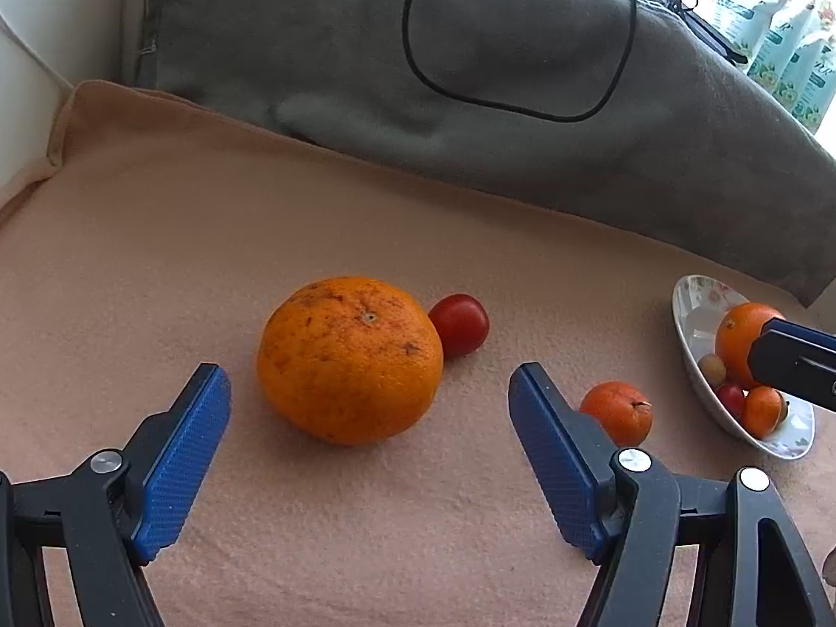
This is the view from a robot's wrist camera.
> Which way must the camera pan, left or right, for the small orange at (618,406) to arrive at the middle of the frame?
right
> If this photo were flipped left-to-right, on which side would the small orange at (618,406) appear, left or right?
left
